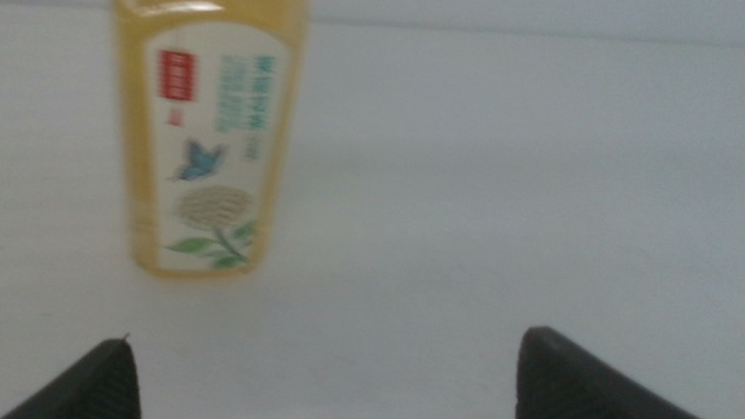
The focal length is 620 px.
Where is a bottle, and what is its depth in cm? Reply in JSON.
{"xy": [209, 125], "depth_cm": 20.1}
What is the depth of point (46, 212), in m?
0.286
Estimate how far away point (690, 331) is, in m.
0.315
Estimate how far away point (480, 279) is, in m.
0.310
